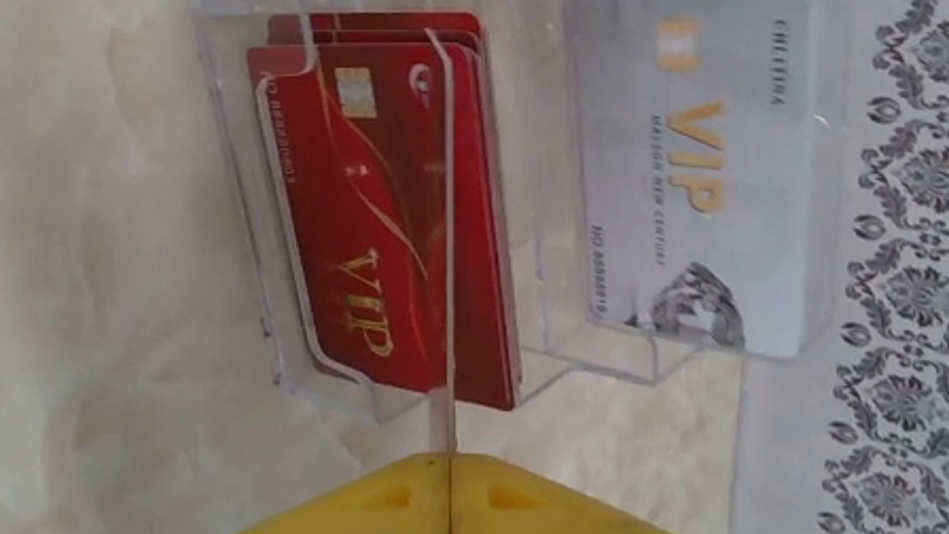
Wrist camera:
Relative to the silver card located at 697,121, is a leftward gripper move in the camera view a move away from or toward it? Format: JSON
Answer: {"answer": "away from"}
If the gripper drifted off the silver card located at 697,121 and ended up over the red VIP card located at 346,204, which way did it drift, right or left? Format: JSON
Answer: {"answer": "left"}
